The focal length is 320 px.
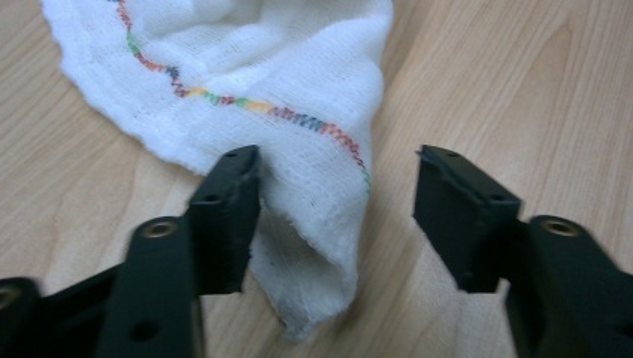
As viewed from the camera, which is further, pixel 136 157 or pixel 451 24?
pixel 451 24

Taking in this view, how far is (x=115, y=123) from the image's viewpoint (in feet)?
0.411

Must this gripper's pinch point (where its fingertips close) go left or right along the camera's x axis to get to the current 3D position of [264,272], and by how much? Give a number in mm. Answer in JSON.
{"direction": "left", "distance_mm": 25}

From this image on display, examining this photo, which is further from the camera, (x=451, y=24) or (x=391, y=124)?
(x=451, y=24)

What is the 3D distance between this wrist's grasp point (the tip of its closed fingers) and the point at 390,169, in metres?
0.022

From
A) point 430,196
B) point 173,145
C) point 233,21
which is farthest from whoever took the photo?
point 233,21

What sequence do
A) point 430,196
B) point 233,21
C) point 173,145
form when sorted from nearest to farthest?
point 430,196 < point 173,145 < point 233,21

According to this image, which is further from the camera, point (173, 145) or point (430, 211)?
point (173, 145)

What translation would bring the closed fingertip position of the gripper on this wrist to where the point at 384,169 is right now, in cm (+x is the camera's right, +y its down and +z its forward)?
(1.5, -1.0, 0.8)

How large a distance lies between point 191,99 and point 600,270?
0.122 m

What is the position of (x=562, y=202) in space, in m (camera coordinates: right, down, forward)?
(0.090, 0.009, 0.116)

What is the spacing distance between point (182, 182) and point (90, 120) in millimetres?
51

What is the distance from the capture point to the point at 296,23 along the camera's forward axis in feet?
0.459

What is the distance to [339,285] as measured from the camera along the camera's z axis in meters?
0.088

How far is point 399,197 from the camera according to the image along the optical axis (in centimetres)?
11.6

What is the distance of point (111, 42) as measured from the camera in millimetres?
138

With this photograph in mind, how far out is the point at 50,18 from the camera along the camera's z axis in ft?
0.482

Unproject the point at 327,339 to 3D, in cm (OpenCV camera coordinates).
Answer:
(0.4, 4.9, 9.7)

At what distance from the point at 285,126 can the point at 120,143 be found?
0.229ft

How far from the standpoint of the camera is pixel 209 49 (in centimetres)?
13.5

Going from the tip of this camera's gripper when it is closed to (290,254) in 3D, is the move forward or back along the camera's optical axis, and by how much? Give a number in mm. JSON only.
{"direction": "back", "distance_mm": 19}

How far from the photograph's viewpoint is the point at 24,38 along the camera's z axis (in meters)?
0.145

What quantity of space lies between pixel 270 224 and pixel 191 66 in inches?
3.03

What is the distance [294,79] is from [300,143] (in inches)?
0.98

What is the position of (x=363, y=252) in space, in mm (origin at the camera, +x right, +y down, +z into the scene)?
(16, 25, 108)

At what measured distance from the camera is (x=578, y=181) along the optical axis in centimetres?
12.0

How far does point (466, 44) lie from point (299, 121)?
0.326 feet
